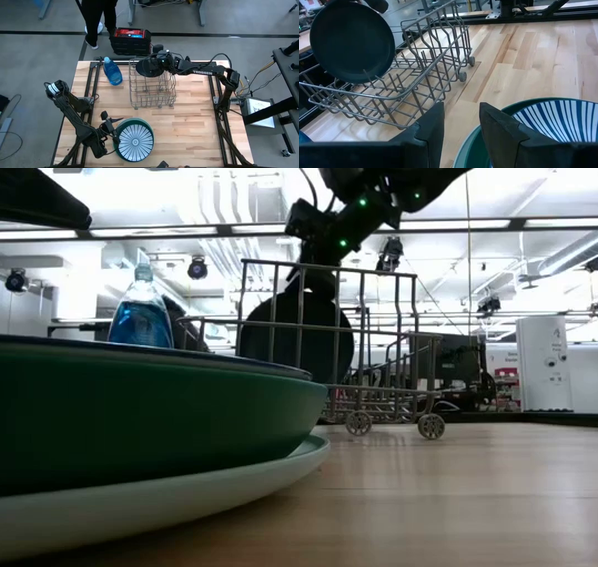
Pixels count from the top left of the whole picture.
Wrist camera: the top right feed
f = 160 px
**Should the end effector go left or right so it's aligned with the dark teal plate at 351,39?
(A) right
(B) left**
B

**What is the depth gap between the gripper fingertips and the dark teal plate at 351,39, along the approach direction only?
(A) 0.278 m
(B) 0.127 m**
A

